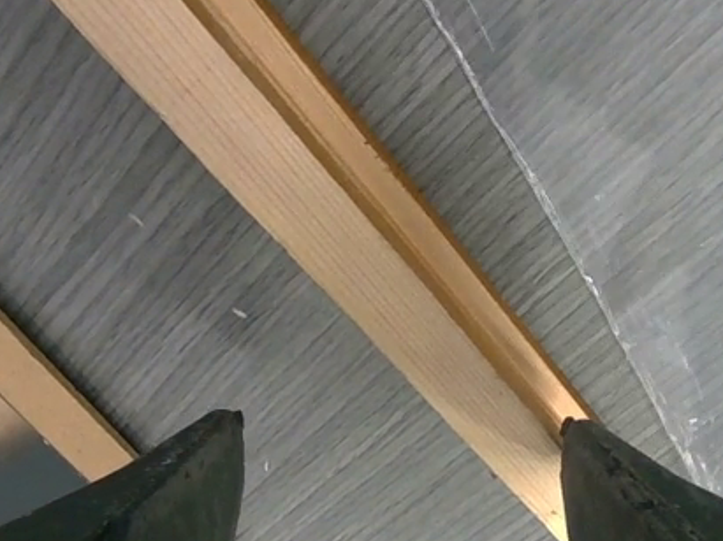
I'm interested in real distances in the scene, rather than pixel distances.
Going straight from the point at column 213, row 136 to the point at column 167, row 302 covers 2 inches.
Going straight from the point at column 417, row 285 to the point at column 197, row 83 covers 2 inches.
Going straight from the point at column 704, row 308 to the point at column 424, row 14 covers 3 inches.
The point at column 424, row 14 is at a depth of 5 inches.
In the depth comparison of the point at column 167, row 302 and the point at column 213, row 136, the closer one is the point at column 213, row 136.
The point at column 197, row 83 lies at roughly 5 inches from the camera.
